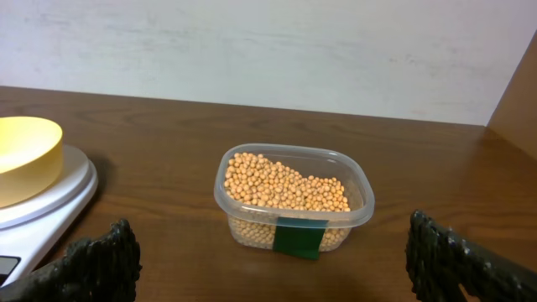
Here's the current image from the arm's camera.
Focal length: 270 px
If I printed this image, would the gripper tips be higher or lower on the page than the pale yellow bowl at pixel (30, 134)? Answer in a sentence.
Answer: In the image, the gripper tips appear lower than the pale yellow bowl at pixel (30, 134).
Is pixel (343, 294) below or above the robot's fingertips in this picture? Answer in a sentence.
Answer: In the picture, pixel (343, 294) is below the robot's fingertips.
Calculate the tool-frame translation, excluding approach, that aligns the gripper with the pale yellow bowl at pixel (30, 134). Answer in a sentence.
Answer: Aligning the claw with the pale yellow bowl at pixel (30, 134) in the gripper's own frame takes 27.1 centimetres left and 4.1 centimetres down.
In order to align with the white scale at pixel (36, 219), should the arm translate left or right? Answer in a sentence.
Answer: The lateral correction needed for the white scale is to the left.
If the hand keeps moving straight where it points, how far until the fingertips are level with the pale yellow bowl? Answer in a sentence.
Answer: Only counting the approach direction, the pale yellow bowl is forward of the fingertip plane by 21.4 centimetres.
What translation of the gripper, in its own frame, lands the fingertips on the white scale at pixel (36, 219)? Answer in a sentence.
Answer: In the gripper's frame, the offset from the fingertips to the white scale at pixel (36, 219) is 22.9 centimetres left, 10.3 centimetres down and 14.1 centimetres forward.
